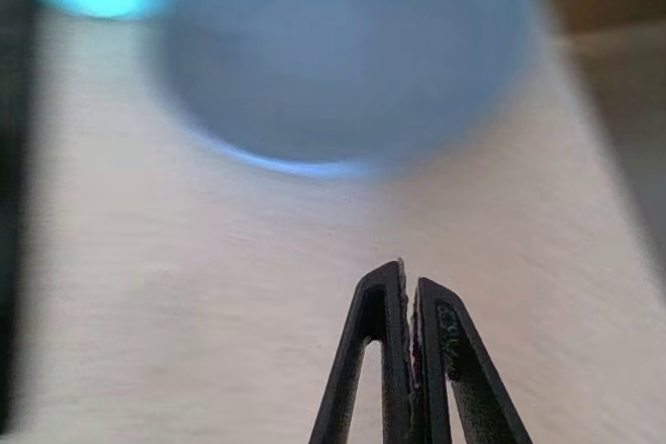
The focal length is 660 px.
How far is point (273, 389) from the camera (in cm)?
28.5
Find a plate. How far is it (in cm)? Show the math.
Location: (343, 55)
Edges: (157, 60), (529, 60)
Apparent size = 529 - 157 = 372 px
Real size ~ 20.1 cm
Distance = focal length * real size / apparent size = 660 * 20.1 / 372 = 35.7 cm
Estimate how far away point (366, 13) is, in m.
0.397
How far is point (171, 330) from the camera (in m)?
0.302
